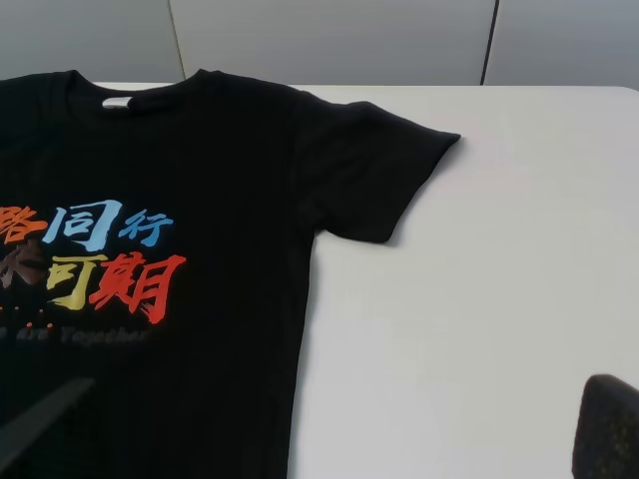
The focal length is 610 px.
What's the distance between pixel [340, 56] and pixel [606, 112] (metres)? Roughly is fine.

Estimated: 0.30 metres.

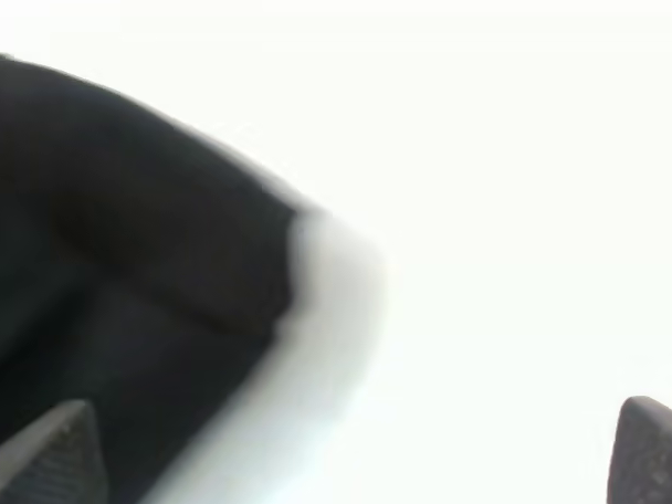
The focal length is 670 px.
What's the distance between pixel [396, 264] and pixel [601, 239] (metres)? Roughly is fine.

Estimated: 0.07 metres.

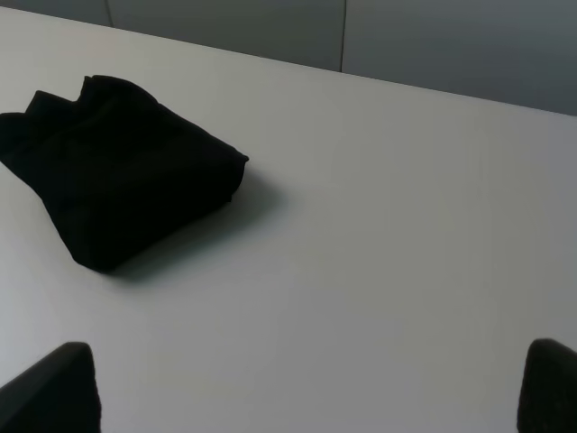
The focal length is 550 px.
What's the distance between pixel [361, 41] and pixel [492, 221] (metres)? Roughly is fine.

Estimated: 0.34 metres.

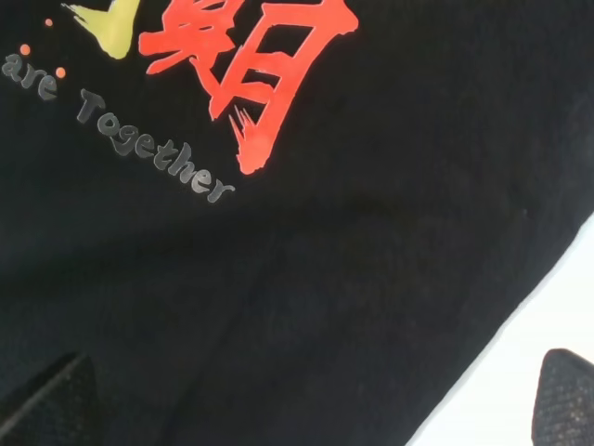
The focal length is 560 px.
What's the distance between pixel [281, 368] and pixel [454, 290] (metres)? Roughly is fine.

Estimated: 0.08 metres.

